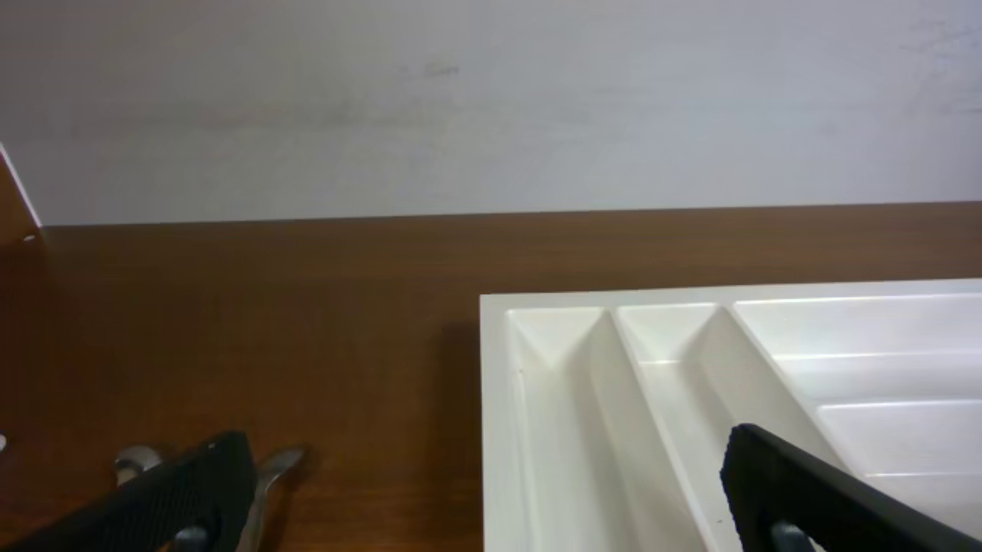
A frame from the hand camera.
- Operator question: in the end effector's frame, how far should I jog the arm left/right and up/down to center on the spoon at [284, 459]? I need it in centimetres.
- left 12 centimetres, down 16 centimetres
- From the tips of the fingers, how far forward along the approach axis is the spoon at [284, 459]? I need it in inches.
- around 6 inches
